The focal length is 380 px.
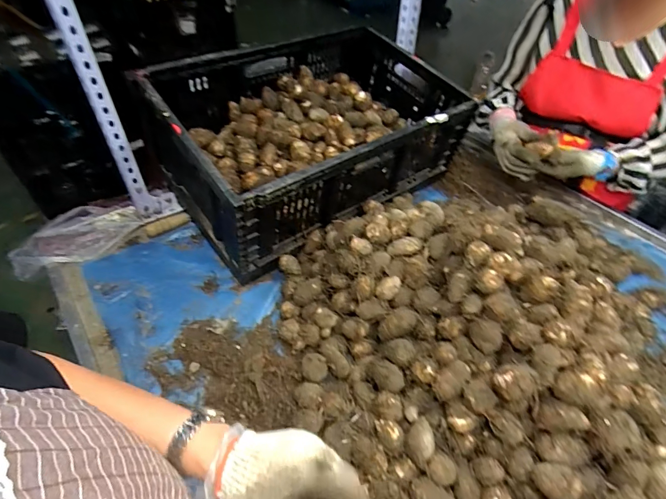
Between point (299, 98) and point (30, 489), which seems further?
point (299, 98)

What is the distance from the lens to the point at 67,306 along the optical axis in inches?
25.56

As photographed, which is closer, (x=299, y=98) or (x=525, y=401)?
(x=525, y=401)

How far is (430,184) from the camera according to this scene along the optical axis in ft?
3.132

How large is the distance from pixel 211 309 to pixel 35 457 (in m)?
0.467

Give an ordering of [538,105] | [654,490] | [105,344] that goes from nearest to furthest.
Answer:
[654,490] < [105,344] < [538,105]

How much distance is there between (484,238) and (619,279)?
351 millimetres

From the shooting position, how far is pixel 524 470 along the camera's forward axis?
45.4cm

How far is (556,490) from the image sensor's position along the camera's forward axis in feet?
1.396

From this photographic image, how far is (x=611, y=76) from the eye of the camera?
0.770 meters

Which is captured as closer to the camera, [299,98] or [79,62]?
[79,62]

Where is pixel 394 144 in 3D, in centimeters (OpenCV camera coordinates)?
(11.4, -19.5, 69.8)

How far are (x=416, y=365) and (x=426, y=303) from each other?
0.330 feet

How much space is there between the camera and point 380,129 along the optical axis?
0.892 metres

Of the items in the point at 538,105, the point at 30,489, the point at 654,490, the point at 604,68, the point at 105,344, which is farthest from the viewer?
the point at 538,105

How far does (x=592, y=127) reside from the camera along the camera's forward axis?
842 millimetres

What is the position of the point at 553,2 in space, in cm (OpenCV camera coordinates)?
(47.3, -53.2, 80.8)

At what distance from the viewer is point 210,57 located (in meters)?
0.815

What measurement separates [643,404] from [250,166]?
744 millimetres

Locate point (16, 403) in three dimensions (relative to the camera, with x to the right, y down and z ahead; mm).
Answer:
(-199, 97, 237)

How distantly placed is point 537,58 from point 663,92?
0.267 meters

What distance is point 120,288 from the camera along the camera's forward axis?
0.692m

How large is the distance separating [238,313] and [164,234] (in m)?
0.265
